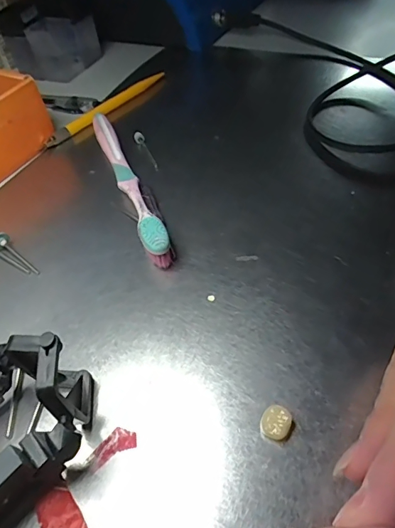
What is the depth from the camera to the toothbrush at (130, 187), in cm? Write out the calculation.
Opposite edges: (94, 116), (169, 267)
Real size parallel to the image plane: about 11.3 cm
Size in pixels = sqrt((169 - 94)^2 + (267 - 116)^2) = 169 px
Focal length: about 410 px
Distance = focal length * real size / size in pixels = 410 * 11.3 / 169 = 27.4 cm
